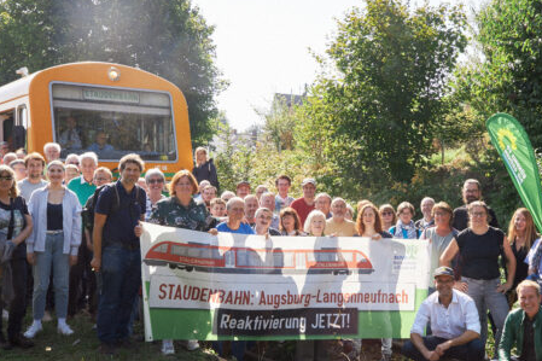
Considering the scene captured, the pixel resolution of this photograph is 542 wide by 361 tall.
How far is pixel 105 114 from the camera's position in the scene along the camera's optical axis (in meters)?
10.6

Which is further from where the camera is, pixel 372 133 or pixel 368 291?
pixel 372 133

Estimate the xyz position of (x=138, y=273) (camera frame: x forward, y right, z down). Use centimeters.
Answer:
(648, -152, 108)

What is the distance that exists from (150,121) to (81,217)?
4.27m

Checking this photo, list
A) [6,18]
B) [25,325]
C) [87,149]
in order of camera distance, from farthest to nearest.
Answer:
1. [6,18]
2. [87,149]
3. [25,325]

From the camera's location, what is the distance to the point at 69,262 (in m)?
6.98

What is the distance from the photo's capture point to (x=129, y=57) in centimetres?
2863

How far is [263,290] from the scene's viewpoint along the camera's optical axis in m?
6.37

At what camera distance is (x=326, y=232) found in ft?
23.4

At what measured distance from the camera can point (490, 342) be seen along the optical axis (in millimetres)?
7046

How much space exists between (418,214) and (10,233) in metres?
13.0

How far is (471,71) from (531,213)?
362 inches

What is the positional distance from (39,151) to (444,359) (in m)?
7.53

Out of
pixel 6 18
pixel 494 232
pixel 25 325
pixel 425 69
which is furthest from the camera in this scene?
pixel 6 18

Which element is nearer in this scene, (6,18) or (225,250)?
(225,250)

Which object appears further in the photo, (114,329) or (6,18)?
(6,18)

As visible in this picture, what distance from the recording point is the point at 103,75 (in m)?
10.6

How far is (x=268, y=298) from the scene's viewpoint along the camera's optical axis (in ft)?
20.9

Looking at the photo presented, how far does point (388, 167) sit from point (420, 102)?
2.20 m

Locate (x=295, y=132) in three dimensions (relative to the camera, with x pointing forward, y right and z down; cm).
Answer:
(2615, 118, -225)

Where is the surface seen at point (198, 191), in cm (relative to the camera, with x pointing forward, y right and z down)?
(783, -100, 16)

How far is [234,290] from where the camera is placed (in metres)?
6.33

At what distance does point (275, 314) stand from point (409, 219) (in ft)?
8.24
